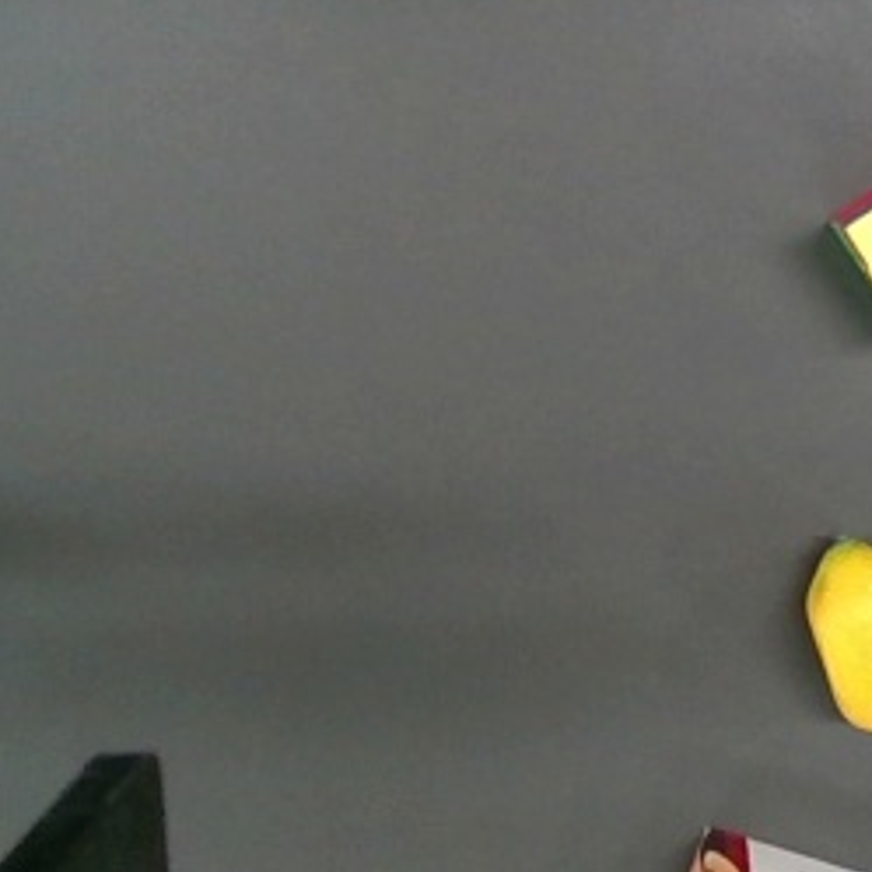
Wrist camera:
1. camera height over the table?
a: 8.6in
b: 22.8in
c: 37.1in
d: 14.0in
b
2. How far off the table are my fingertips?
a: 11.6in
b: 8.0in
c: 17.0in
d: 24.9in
c
